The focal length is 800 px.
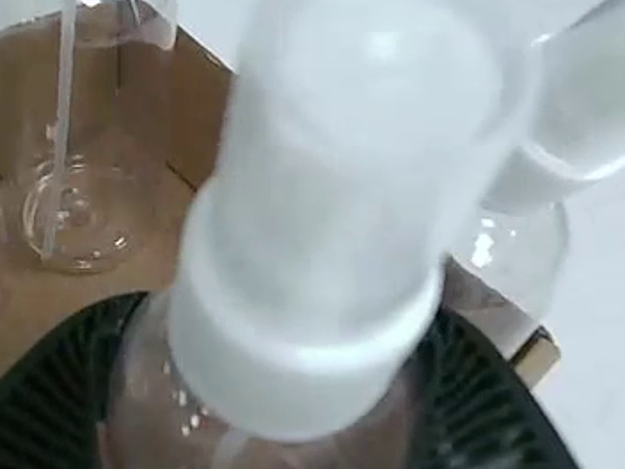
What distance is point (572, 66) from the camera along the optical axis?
0.408 feet

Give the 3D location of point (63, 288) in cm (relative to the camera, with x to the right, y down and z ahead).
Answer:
(-6.8, 1.5, 21.7)

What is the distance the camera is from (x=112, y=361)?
0.11 metres

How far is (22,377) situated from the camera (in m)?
0.10

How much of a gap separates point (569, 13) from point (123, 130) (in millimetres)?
234

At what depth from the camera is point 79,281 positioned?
0.719ft

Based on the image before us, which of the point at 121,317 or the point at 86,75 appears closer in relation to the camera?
the point at 121,317

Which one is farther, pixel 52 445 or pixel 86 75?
pixel 86 75

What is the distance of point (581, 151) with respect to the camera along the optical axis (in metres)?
0.13

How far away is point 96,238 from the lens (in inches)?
8.22

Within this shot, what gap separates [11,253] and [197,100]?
6.7cm

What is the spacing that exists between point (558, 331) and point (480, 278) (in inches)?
4.33

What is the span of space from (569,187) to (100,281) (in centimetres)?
13.2

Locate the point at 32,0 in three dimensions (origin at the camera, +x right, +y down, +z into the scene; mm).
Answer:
(-52, -44, 145)

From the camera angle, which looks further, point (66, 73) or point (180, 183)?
point (180, 183)

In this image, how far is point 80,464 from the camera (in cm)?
9.4

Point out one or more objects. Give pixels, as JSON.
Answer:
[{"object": "held bottle", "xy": [272, 436]}]

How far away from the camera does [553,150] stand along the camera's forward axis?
0.431 feet
